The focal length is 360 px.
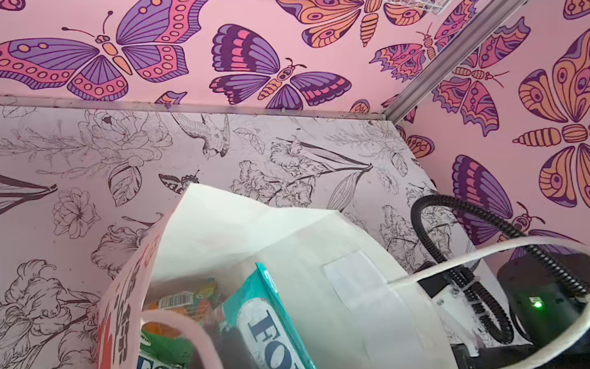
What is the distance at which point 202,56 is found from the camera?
0.566m

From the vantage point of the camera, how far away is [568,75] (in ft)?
2.461

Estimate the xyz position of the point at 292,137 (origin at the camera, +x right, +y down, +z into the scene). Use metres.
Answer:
(-0.012, -0.088, 0.719)

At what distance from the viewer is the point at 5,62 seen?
0.412 meters

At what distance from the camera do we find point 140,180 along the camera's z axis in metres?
0.486

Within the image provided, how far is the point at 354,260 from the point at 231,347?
0.212 meters

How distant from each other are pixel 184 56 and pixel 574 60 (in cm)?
69.4

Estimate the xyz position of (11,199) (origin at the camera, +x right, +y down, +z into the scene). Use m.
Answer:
(-0.339, 0.020, 0.376)

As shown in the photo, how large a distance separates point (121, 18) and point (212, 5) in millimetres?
134

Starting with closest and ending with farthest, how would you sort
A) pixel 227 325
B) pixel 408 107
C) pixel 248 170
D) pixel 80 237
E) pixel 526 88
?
pixel 227 325
pixel 80 237
pixel 248 170
pixel 526 88
pixel 408 107

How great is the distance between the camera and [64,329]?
352 millimetres

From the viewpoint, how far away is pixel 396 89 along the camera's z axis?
932mm

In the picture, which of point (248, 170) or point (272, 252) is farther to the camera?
point (248, 170)

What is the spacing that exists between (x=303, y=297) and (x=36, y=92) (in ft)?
1.557

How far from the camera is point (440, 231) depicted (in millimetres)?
807

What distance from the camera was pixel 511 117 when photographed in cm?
82.5

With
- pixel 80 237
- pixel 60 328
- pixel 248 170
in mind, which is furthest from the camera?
pixel 248 170

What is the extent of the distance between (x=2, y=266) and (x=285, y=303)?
0.995 feet

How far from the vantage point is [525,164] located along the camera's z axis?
815 millimetres

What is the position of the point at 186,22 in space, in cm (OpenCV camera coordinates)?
(-16.4, -22.8, 49.9)

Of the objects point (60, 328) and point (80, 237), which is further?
point (80, 237)

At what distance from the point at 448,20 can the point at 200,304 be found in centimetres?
75.5

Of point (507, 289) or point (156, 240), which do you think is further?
point (507, 289)
